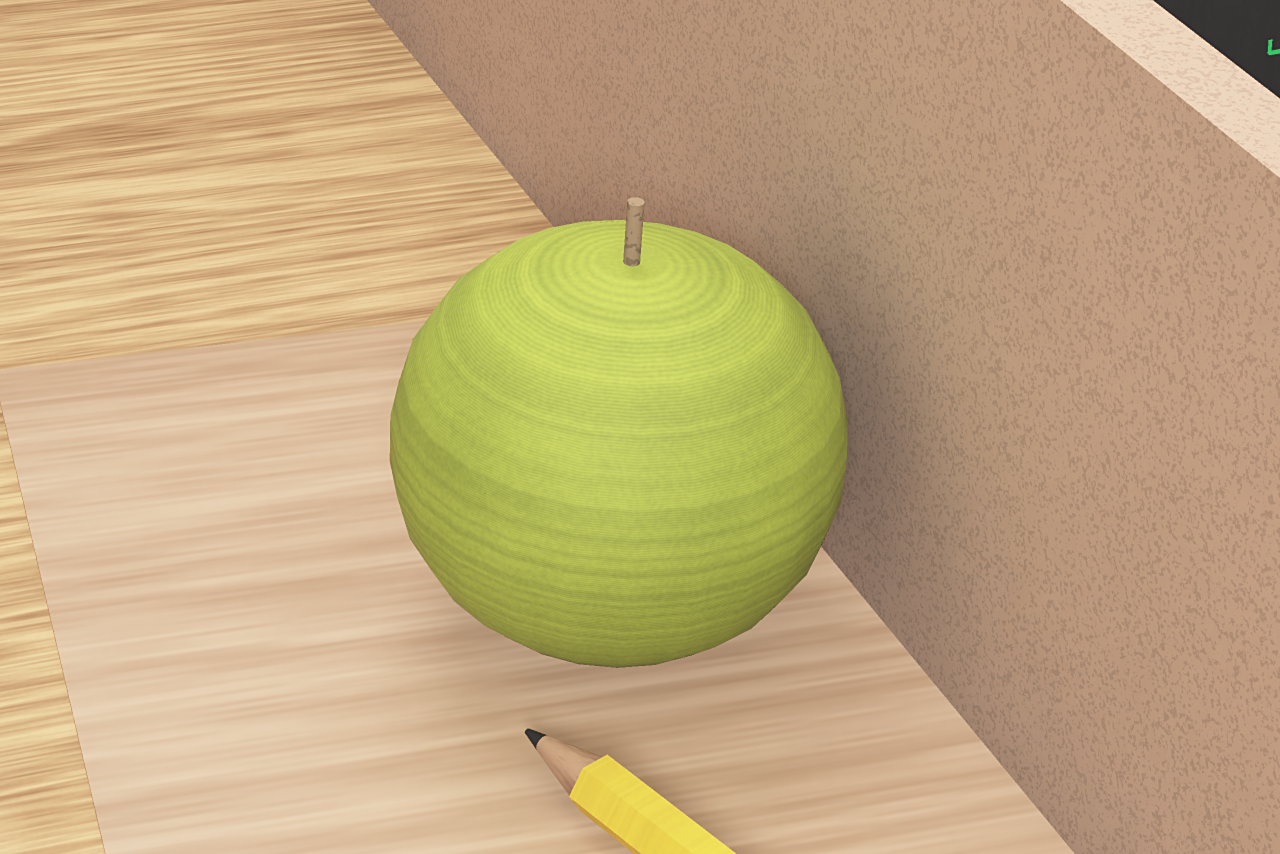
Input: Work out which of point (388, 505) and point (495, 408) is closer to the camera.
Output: point (495, 408)
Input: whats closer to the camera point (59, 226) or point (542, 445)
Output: point (542, 445)
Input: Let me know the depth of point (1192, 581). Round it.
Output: ~38 cm
